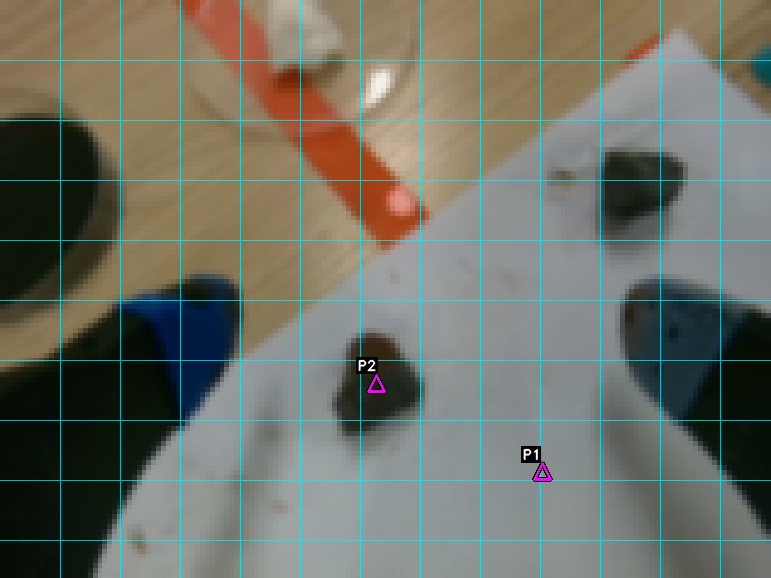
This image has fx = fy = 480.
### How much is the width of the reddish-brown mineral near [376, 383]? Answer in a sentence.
It measures about 0.023 m.

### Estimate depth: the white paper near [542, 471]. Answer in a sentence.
It's about 0.135 m away.

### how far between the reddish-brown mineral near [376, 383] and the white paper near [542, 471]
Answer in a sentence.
The distance is about 0.055 m.

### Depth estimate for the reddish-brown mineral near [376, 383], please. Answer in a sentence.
It's 0.127 m away.

